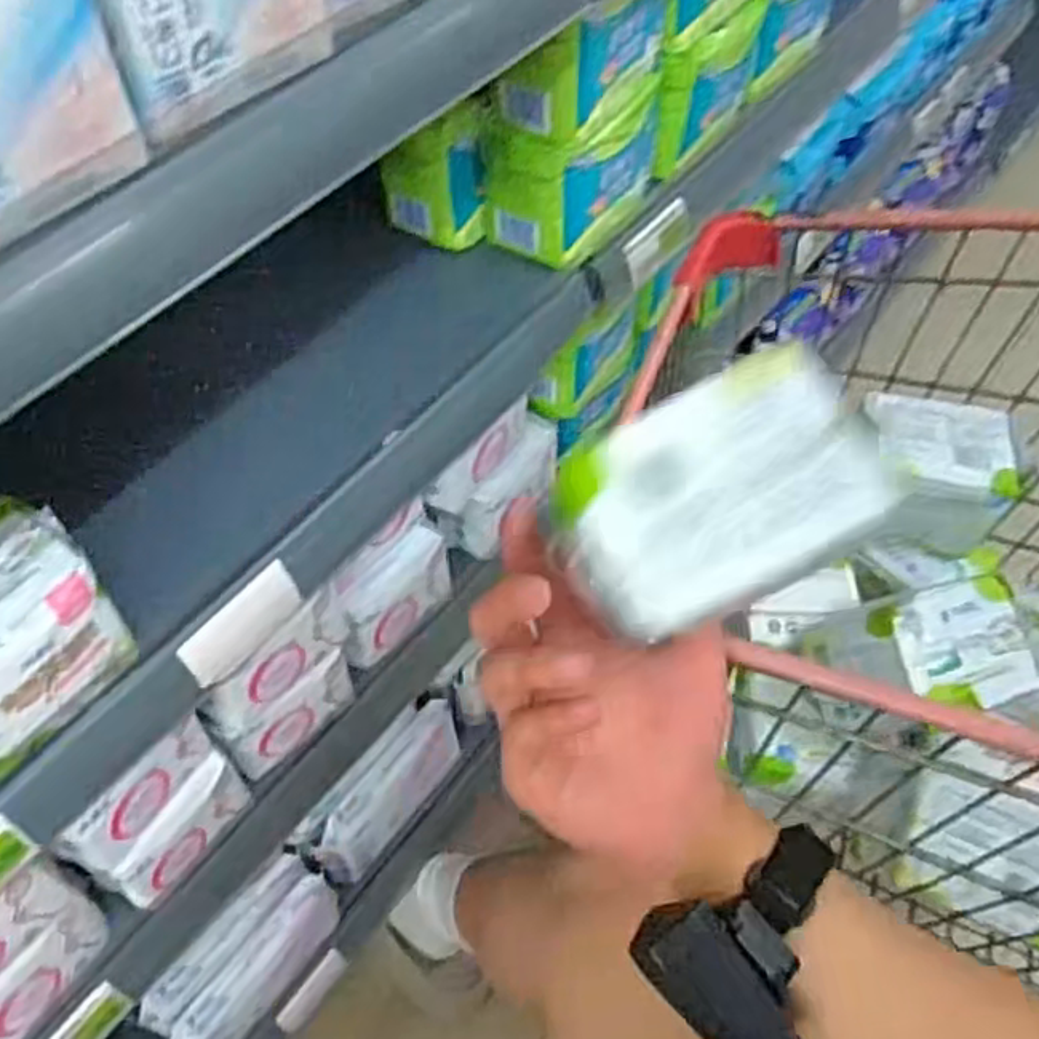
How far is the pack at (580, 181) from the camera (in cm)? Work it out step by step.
Opposite edges: (488, 240), (653, 97)
Actual size ≈ 16.0 cm
Size in the image = √((653 - 488)² + (240 - 97)²) = 218 px
Focal length ≈ 940 px
Depth = focal length × actual size / size in the image = 940 × 16.0 / 218 = 69.0 cm
